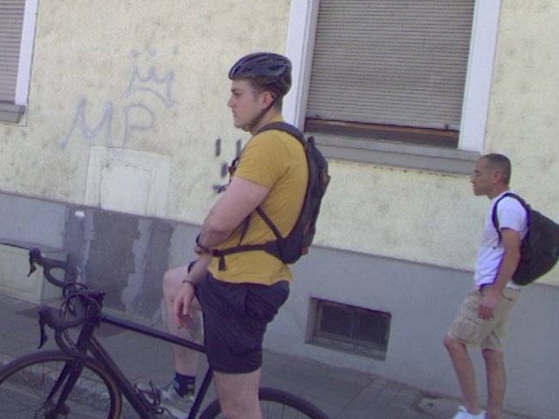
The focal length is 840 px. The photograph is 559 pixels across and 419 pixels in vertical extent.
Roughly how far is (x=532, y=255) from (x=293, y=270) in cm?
239

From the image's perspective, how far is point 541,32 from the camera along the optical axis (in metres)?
6.48

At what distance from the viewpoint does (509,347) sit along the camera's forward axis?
574 cm

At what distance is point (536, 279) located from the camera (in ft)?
18.1

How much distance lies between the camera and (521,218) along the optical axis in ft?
18.0

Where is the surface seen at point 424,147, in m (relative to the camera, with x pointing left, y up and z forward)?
(-1.04, 0.46, 6.78)

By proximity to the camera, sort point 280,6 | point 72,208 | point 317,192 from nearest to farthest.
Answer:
1. point 317,192
2. point 280,6
3. point 72,208

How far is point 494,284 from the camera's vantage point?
18.3ft

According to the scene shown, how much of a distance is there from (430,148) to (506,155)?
1.72 ft

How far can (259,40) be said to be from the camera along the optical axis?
7055 millimetres

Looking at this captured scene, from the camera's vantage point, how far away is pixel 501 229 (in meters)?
5.60

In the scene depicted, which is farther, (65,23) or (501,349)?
(65,23)

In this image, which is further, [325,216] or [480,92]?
[480,92]

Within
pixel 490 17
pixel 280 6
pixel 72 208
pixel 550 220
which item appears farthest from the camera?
pixel 72 208

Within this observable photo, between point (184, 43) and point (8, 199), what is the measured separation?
7.37ft

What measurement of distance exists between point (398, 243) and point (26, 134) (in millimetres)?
3517

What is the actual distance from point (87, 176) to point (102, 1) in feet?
5.12

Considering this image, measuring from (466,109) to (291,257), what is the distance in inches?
144

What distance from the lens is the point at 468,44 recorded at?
22.1ft

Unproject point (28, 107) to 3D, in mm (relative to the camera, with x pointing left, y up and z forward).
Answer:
(2364, 925, 7716)

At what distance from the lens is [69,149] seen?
25.0 ft

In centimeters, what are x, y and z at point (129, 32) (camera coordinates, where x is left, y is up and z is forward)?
(133, 152, 741)

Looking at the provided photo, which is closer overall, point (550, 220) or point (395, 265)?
point (550, 220)
